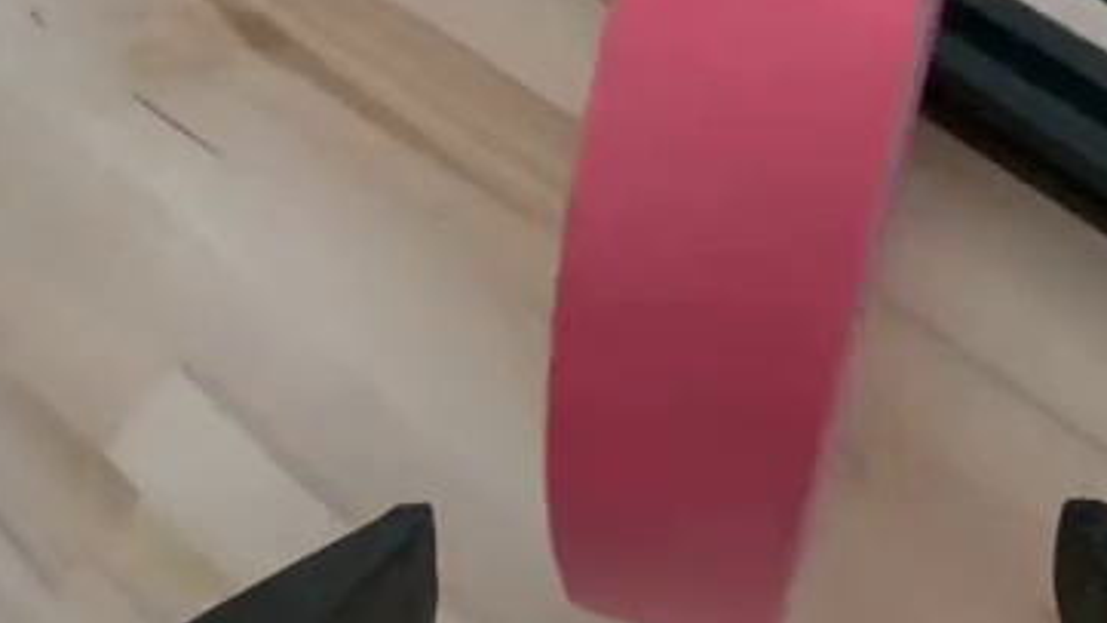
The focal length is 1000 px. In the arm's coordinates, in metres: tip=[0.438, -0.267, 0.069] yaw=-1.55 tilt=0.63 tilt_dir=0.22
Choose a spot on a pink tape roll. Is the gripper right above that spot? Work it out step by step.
Pink tape roll: pixel (743, 216)
Going straight down, the gripper lands at: (755, 544)
Offset right in the image ≈ 0.001 m
Offset up in the image ≈ 0.022 m
Image right, in the arm's axes = (cos(yaw), sin(yaw)) = (cos(-1.55), sin(-1.55)) = (0.021, -1.000)
Image up, in the arm's axes = (-sin(yaw), cos(yaw)) = (1.000, 0.021)
Move = offset right × image right + offset up × image up = 0.001 × (0.021, -1.000) + 0.022 × (1.000, 0.021) = (0.022, -0.001) m
Goal = tip + move = (0.438, -0.267) + (0.022, -0.001) = (0.460, -0.268) m
Distance to move = √(0.022² + (-0.001)²) = 0.022 m
Lined up (within 0.02 m)? 0.022 ≥ 0.02, so no
